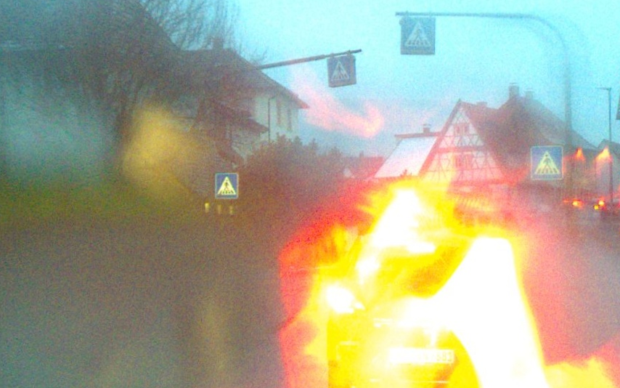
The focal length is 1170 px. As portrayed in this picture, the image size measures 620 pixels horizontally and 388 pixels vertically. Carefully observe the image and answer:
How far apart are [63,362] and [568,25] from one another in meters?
17.0

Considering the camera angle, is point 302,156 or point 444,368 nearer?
point 444,368

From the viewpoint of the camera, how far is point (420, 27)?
27.5m

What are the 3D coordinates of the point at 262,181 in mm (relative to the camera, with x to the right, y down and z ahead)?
(-1782, -449, 44395)

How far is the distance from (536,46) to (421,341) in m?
18.8

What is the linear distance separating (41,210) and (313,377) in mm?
33080

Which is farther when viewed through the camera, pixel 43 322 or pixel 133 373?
pixel 43 322

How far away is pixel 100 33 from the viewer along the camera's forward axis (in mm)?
26195

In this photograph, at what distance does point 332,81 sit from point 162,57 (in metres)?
8.27

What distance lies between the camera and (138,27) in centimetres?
2899

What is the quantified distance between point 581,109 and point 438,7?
13.2 feet

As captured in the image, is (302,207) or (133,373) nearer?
(133,373)

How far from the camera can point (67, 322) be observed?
16911 mm

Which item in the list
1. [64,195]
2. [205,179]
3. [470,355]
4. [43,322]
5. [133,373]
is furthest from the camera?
[64,195]

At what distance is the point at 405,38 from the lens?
90.3 feet

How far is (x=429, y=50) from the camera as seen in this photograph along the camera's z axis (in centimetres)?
2743

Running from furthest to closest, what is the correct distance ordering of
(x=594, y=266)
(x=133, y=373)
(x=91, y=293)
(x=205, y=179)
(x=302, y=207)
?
(x=302, y=207) > (x=205, y=179) > (x=594, y=266) > (x=91, y=293) > (x=133, y=373)

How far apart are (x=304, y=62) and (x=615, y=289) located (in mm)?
12957

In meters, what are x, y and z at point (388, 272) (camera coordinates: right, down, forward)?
(0.64, 0.61, 9.45)

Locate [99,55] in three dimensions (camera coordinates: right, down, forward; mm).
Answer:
(-5161, -3246, 29175)

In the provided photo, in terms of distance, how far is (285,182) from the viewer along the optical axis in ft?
121

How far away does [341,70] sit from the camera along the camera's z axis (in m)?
34.7

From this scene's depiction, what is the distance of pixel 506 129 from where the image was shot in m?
27.2
